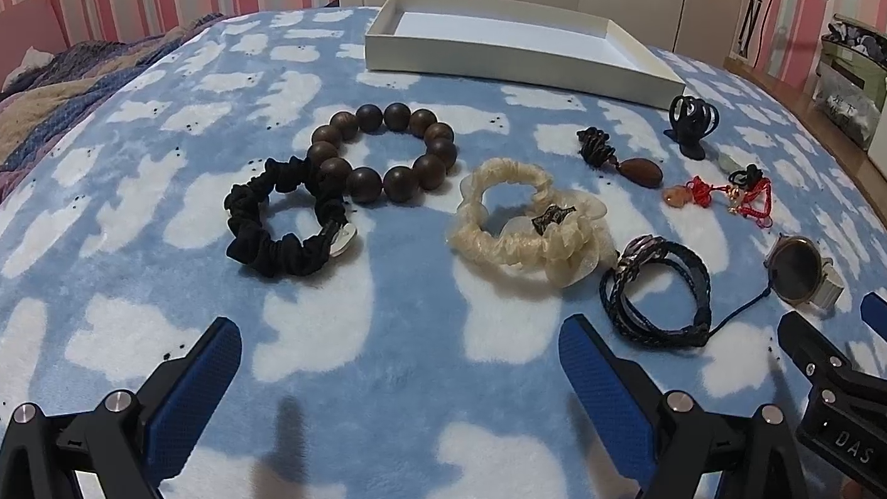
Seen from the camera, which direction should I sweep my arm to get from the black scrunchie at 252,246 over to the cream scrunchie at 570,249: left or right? right
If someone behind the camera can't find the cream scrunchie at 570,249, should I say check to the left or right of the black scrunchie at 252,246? right
